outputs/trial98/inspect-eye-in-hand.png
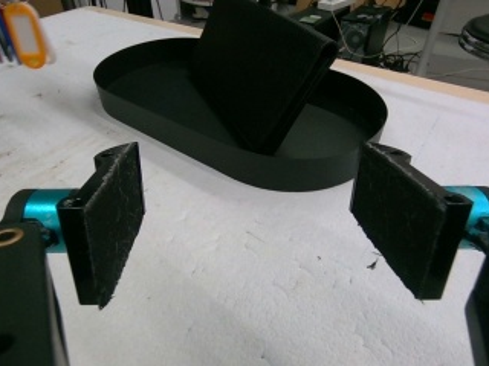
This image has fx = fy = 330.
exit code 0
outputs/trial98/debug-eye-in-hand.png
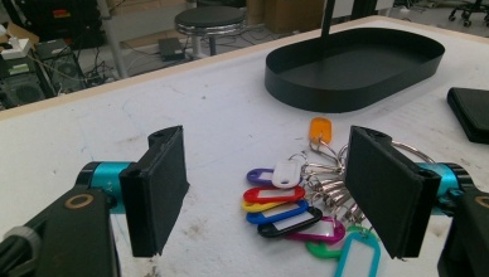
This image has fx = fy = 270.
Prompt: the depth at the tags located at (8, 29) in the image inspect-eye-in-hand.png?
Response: Estimated at 0.235 m.

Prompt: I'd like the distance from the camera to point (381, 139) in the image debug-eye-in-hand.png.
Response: That's 0.096 m.

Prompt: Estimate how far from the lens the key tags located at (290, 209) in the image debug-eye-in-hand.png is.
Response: It's about 0.198 m away.

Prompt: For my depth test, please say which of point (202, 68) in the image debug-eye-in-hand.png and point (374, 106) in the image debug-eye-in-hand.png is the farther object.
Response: Point (202, 68) in the image debug-eye-in-hand.png, I'd say.

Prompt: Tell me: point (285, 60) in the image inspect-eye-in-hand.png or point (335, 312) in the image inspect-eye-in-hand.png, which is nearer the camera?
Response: It's point (335, 312) in the image inspect-eye-in-hand.png.

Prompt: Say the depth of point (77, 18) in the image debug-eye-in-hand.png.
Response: Depth: 2.196 m.

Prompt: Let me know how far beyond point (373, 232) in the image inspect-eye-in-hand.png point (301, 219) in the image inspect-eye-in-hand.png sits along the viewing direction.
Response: That's about 0.116 m.

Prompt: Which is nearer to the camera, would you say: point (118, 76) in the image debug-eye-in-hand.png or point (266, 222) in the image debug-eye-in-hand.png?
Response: Point (266, 222) in the image debug-eye-in-hand.png is closer.

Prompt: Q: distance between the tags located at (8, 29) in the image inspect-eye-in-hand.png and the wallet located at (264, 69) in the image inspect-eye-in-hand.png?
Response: About 0.197 m apart.

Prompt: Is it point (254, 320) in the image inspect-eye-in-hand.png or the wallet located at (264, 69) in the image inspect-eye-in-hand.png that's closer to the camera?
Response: Point (254, 320) in the image inspect-eye-in-hand.png sits closer.

